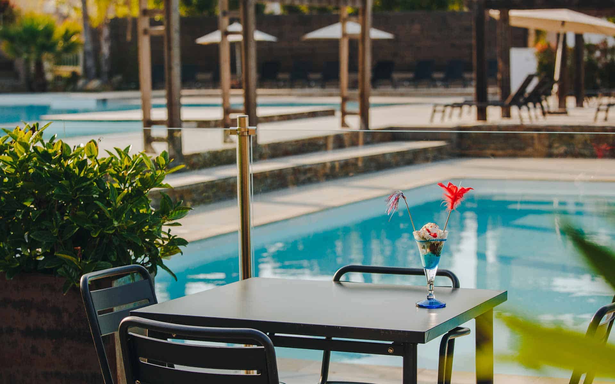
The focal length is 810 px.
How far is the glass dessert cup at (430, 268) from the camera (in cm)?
230.7
